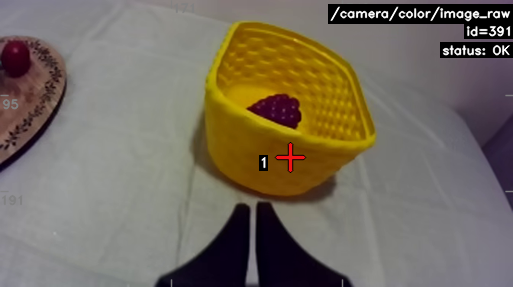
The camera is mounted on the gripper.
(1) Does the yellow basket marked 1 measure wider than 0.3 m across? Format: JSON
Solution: {"result": false}
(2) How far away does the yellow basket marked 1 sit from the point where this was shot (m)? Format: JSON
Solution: {"result_m": 0.262}
